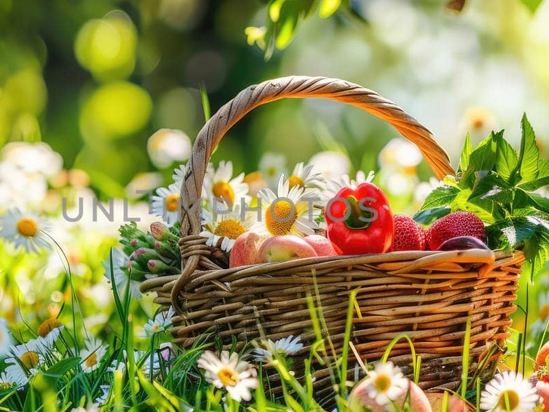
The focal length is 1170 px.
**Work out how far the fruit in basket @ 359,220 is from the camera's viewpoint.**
Maybe 106.9 centimeters.

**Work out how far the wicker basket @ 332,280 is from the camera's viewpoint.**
Maybe 102.5 centimeters.

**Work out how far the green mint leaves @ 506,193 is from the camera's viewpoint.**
Maybe 109.7 centimeters.

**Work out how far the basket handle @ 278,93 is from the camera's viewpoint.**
Maybe 112.6 centimeters.

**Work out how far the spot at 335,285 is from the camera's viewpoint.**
Maybe 102.6 centimeters.

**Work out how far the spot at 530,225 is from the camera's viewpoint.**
Maybe 108.4 centimeters.

